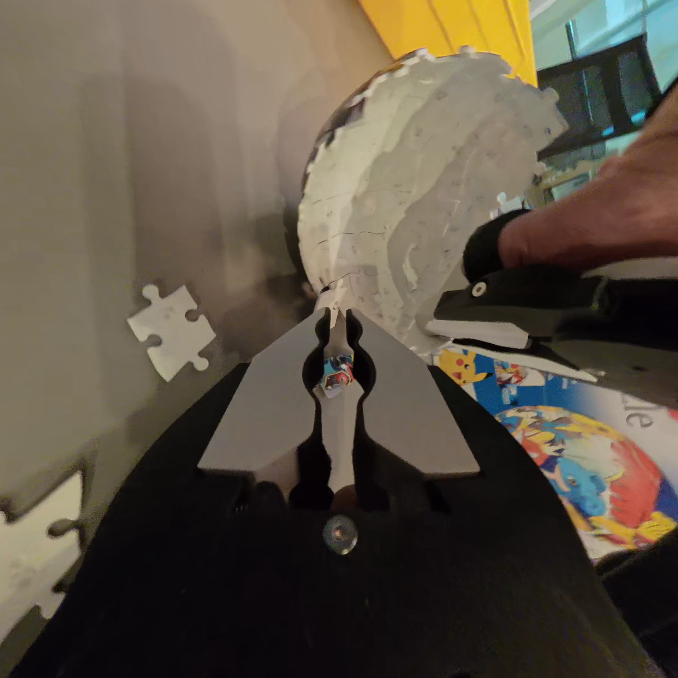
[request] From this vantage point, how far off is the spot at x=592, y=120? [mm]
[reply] 898
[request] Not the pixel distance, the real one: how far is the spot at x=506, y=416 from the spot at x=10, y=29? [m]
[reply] 0.322
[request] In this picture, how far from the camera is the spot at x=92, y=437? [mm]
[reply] 99
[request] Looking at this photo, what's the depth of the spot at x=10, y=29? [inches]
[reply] 3.9
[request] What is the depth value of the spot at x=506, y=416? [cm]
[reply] 22.3
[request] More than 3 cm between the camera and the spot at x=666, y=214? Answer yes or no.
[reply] yes
